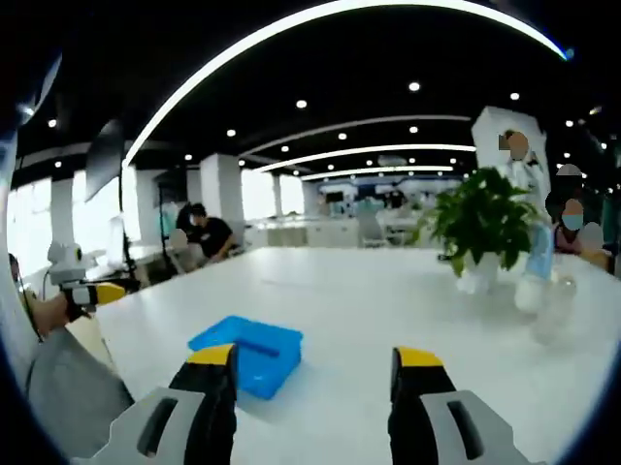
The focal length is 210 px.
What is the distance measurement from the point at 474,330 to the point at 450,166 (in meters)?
5.198

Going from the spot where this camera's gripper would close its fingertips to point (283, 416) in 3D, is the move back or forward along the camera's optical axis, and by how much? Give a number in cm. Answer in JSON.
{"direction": "forward", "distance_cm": 7.8}

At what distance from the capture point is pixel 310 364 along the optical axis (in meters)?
0.317

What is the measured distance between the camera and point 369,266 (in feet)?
2.997

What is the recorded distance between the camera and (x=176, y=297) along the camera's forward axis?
727mm

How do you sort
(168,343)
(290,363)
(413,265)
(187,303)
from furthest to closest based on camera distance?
(413,265) > (187,303) > (168,343) > (290,363)

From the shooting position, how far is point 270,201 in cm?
474.4

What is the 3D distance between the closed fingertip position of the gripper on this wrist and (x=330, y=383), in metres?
0.204

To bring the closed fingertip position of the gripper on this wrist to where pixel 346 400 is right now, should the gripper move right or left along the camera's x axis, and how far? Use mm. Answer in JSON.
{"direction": "right", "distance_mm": 43}

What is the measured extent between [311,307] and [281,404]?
34.4cm

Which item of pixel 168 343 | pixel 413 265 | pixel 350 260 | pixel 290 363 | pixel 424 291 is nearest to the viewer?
pixel 290 363

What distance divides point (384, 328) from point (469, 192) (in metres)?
0.376

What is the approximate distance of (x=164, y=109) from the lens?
151.7 centimetres

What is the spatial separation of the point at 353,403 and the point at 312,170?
4978mm

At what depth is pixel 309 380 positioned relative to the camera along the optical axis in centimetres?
27.7

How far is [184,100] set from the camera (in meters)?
1.717

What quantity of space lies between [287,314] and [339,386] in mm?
301

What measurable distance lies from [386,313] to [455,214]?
11.41 inches

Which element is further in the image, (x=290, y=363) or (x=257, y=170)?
(x=257, y=170)

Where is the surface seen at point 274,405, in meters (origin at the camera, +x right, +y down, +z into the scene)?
(-0.055, 0.224, 0.225)

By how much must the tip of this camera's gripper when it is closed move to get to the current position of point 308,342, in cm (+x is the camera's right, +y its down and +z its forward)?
(-1.4, 13.3, 26.5)

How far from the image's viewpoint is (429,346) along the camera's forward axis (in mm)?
300

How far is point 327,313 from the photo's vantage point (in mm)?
514

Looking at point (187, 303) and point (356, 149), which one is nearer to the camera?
point (187, 303)

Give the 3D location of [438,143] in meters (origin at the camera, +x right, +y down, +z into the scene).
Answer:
(2.825, -2.354, 3.571)

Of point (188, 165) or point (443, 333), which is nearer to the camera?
point (443, 333)

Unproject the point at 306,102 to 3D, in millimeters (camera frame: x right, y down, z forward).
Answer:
(-99, -2087, 2399)
